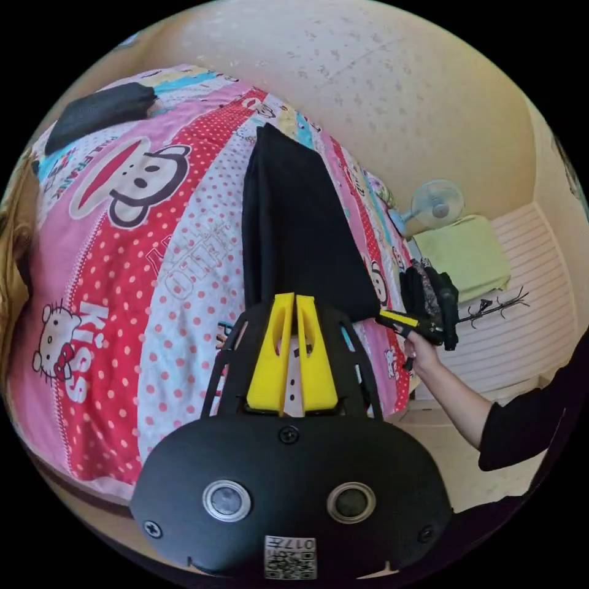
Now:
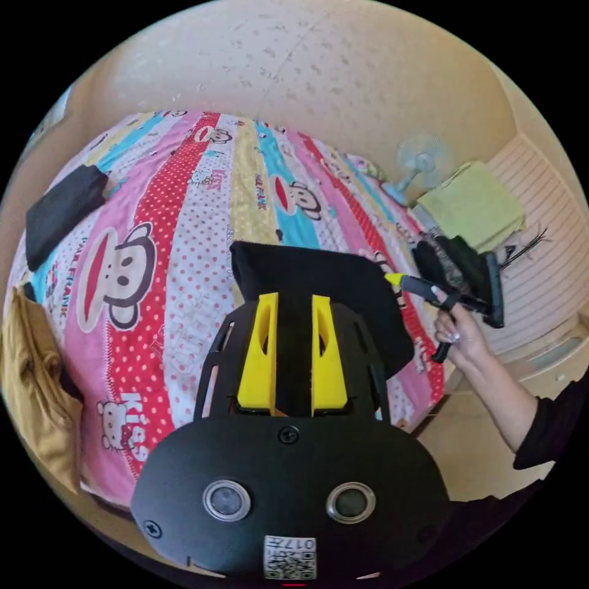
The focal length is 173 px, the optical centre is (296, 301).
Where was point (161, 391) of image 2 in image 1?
[140, 312]
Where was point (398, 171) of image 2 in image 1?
[408, 203]
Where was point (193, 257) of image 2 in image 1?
[223, 190]
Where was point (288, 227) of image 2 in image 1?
hidden
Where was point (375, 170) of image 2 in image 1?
[387, 195]
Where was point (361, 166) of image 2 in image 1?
[376, 187]
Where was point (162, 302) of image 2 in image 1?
[178, 214]
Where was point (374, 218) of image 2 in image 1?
[377, 233]
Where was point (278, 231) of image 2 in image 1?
hidden
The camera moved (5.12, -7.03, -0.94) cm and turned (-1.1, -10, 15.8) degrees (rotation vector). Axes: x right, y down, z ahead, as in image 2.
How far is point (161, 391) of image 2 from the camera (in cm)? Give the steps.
In image 1: (140, 312)
Lens distortion: too large to triangulate
Depth by eye: about 15.8 cm
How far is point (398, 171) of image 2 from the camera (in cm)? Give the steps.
In image 1: (408, 203)
Lens distortion: too large to triangulate
Depth by eye: about 114.7 cm
